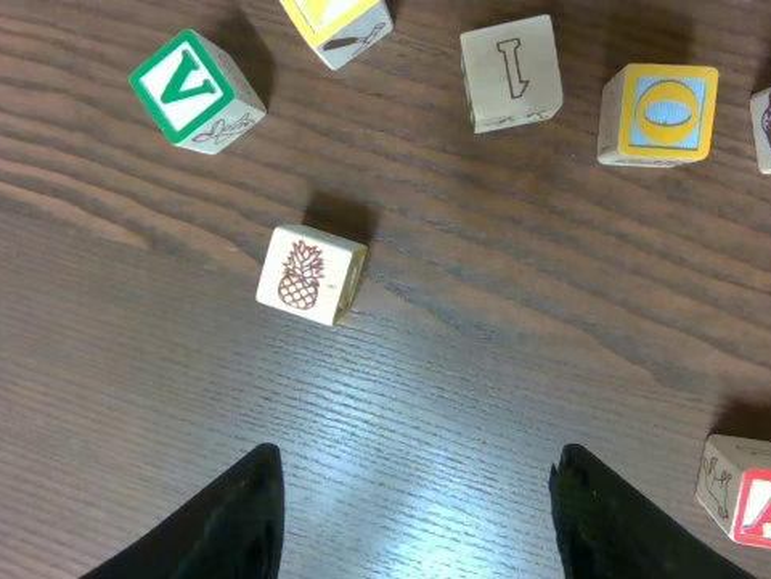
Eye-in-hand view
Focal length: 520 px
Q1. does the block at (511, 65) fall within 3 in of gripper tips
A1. no

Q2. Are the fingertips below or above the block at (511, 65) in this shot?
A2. below

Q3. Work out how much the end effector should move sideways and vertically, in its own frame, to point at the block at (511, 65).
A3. 1.3 in to the right, then 2.5 in up

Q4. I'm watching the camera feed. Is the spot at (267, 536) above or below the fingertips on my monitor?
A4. below

